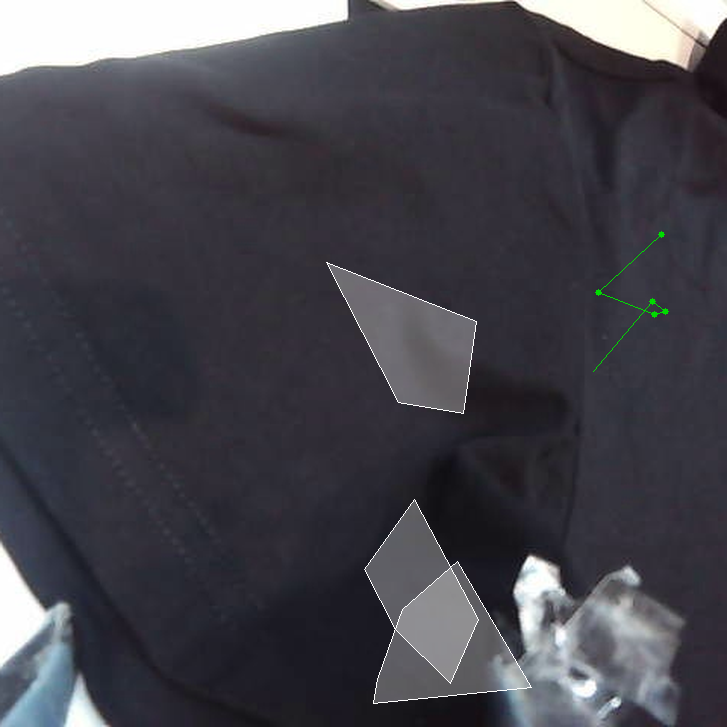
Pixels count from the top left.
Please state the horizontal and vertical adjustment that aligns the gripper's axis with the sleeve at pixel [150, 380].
2.5 cm to the left, 1.9 cm up
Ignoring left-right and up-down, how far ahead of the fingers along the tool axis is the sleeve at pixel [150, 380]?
3.9 cm
